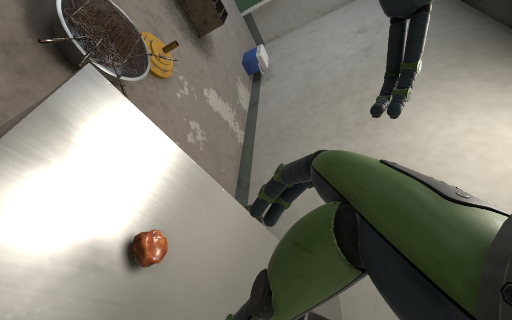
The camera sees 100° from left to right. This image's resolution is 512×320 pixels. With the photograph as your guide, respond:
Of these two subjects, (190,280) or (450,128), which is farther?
(450,128)

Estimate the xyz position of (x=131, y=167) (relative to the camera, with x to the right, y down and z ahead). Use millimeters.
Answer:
(-140, 8, 244)

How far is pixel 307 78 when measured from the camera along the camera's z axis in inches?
115.58

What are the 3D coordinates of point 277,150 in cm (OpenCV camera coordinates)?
(23.3, -10.3, 235.2)

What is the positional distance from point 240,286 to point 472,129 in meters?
2.038

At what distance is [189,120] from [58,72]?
0.897 metres

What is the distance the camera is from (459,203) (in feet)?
0.184

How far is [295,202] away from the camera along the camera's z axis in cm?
186.3

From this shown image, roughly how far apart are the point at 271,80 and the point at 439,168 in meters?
2.474

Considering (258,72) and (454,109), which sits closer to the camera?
(454,109)

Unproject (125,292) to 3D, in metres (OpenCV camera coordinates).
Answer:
(-0.125, 0.127, 0.207)

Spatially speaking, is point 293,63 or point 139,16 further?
point 293,63

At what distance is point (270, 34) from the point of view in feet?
13.854

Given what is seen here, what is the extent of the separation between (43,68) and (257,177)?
1.703m

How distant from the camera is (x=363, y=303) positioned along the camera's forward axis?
1258mm

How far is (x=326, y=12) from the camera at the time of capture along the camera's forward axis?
387.9 cm

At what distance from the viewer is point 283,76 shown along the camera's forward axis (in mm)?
3260

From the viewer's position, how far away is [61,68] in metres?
1.043

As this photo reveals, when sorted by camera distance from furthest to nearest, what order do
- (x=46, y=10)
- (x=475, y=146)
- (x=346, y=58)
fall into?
1. (x=346, y=58)
2. (x=475, y=146)
3. (x=46, y=10)

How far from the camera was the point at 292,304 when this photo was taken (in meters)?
0.087

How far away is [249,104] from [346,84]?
1338mm

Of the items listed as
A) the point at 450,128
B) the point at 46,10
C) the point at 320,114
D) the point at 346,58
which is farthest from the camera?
the point at 346,58

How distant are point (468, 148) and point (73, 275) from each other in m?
2.104
